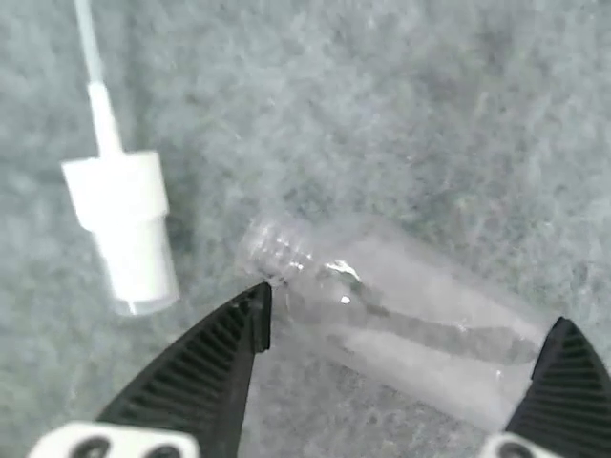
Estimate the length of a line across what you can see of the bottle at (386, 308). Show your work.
True span ≈ 5.0 cm
Edges: (353, 368), (423, 244)
Span in pixels = √((423 − 353)² + (368 − 244)²) = 142 px
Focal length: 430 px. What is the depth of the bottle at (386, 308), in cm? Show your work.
Depth = focal length × true span ÷ span in pixels = 430 × 5.0 ÷ 142 = 15.1 cm
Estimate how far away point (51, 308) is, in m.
0.13
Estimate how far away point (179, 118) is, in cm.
12.7
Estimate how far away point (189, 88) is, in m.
0.13
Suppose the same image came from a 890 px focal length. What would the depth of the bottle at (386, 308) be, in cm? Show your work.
Depth = focal length × true span ÷ span in pixels = 890 × 5.0 ÷ 142 = 31.3 cm
